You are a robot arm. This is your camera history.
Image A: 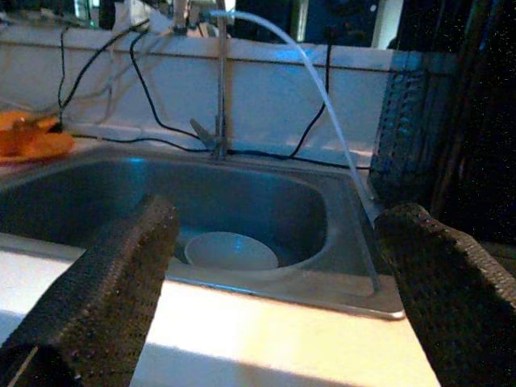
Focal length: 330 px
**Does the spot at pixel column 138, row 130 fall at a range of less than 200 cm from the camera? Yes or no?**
yes

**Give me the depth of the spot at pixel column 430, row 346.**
7.7 cm

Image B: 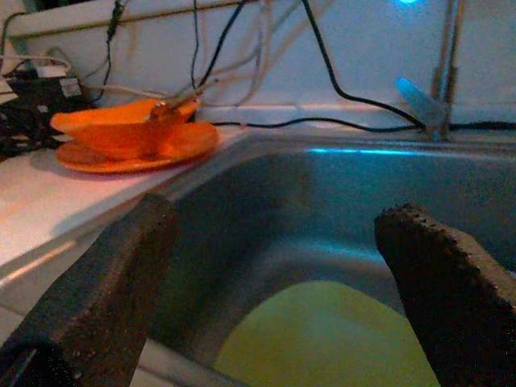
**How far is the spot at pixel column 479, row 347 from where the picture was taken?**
6.3 cm

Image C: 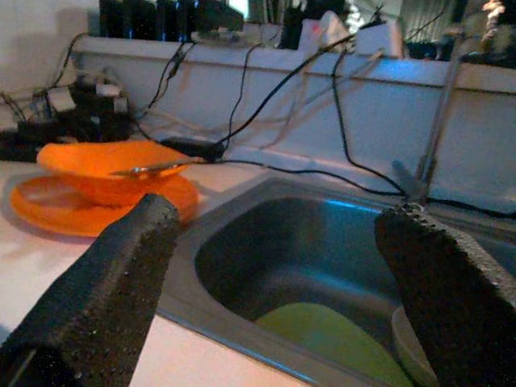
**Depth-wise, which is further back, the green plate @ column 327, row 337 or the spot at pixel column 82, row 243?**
the green plate @ column 327, row 337

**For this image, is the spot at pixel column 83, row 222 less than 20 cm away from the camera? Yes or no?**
no

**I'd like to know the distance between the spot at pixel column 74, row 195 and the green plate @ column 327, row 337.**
40.8 cm

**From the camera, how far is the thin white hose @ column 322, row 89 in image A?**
37.8 cm

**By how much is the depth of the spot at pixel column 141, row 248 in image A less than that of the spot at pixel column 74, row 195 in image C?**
36.2 cm

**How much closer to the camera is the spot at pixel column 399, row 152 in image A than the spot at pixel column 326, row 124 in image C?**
20.8 cm

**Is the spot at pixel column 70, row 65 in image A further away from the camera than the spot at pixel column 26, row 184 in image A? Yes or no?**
yes

